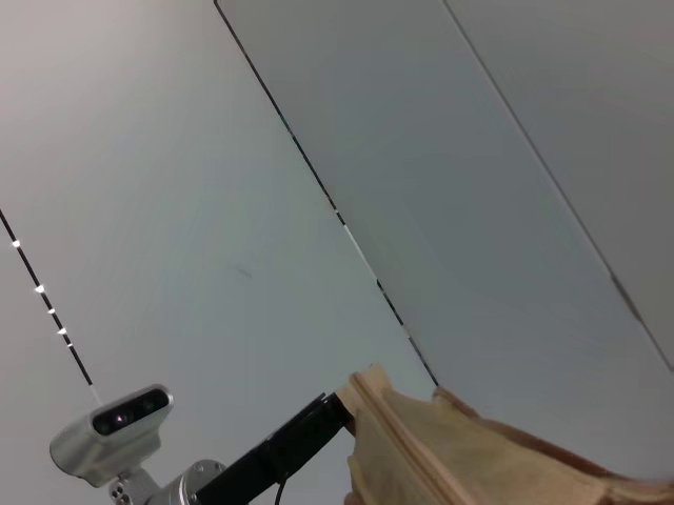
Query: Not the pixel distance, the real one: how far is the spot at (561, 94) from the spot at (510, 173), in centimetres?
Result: 10.3 centimetres
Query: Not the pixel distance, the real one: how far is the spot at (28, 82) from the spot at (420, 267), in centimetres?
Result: 58.5 centimetres
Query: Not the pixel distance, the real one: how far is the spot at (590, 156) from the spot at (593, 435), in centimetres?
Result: 32.2 centimetres
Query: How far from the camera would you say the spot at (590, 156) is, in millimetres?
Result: 540 millimetres
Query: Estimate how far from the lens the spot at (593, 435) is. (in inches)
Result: 27.2 inches
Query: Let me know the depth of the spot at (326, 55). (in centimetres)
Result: 80.1 centimetres
